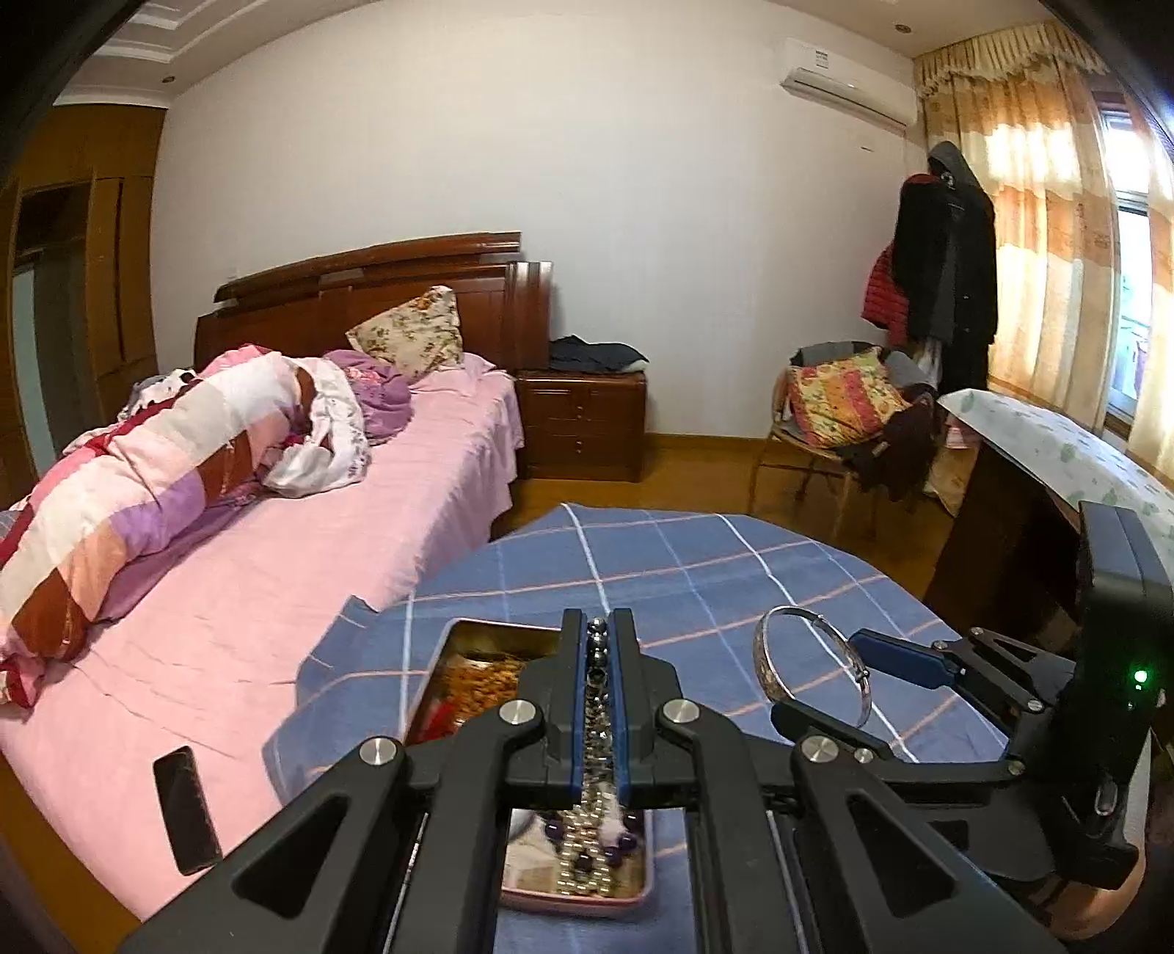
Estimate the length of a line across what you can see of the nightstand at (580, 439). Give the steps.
True size: about 44.8 cm
Edge pixels: (580, 478), (581, 373)
Size in pixels = sqrt((581 - 580)^2 + (478 - 373)^2) = 105 px
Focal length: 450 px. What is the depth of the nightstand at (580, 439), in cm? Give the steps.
Depth = focal length * true size / size in pixels = 450 * 44.8 / 105 = 192.0 cm
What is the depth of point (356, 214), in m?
1.644
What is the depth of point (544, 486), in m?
1.889
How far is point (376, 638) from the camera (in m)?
0.352
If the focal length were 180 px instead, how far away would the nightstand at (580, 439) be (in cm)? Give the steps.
Depth = focal length * true size / size in pixels = 180 * 44.8 / 105 = 76.8 cm
